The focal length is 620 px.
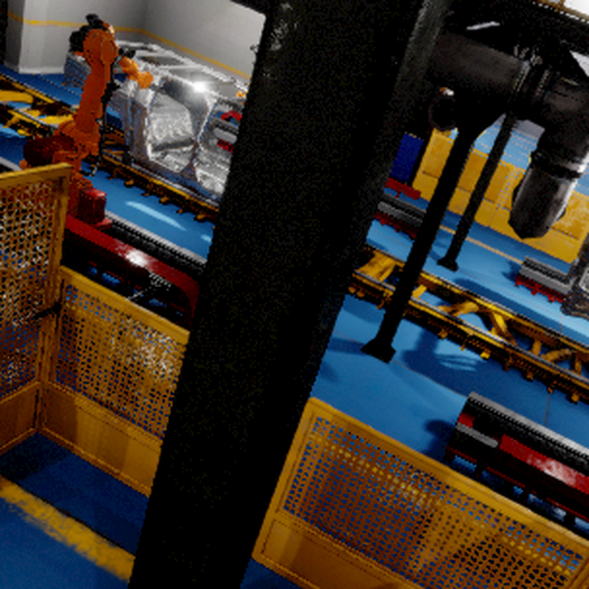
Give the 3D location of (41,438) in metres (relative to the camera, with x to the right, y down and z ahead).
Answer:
(-1.94, 1.14, 5.15)

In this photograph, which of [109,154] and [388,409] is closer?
[388,409]

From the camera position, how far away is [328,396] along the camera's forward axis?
260 inches

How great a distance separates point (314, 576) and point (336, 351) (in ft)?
10.8

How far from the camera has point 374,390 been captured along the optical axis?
273 inches

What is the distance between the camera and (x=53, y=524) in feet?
14.8

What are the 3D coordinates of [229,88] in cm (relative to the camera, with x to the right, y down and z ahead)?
(-146, -504, 1550)

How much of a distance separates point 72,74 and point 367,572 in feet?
27.5

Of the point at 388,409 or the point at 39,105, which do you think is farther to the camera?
the point at 39,105

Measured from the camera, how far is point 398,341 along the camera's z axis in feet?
26.4

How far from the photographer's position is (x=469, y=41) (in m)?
5.65

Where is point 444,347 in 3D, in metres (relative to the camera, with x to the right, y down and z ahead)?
(2.09, 0.73, 8.25)

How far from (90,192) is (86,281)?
3.43 m

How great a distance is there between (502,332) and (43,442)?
6250mm

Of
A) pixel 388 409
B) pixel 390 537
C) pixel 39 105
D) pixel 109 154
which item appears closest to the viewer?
pixel 390 537

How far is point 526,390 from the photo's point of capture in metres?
7.83

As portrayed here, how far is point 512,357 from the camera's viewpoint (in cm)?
817

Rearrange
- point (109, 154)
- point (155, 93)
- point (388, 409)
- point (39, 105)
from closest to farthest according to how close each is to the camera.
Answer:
point (388, 409) → point (155, 93) → point (109, 154) → point (39, 105)

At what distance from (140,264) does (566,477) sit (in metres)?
4.72

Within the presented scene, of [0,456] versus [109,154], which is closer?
[0,456]

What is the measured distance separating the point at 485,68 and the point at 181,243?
482cm

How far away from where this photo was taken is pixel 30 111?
11196 mm

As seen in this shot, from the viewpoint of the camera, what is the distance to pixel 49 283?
4.54 meters
